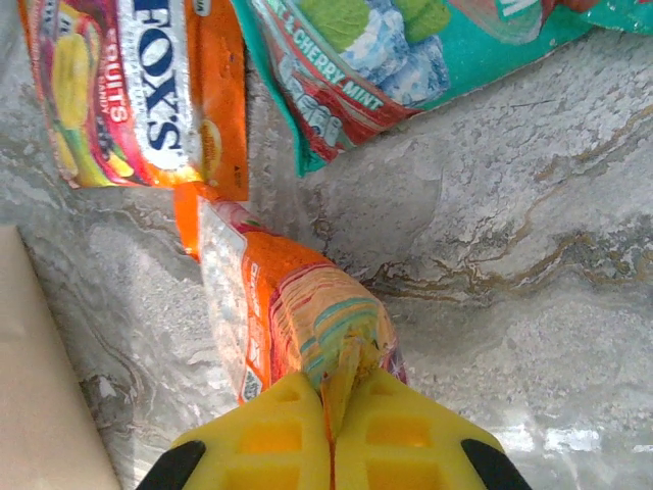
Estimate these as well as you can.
**Question:** Quick one: depth of the spot at pixel column 138, row 93? Measure in inches. Leave out the unit.
**Answer:** 7.8

**Question:** Quick one: depth of the small orange packet @ column 296, row 306? Measure in inches. Leave out the unit.
**Answer:** 3.8

**Question:** Quick one: depth of the spot at pixel column 83, row 53? Measure in inches. Leave out the unit.
**Answer:** 8.6

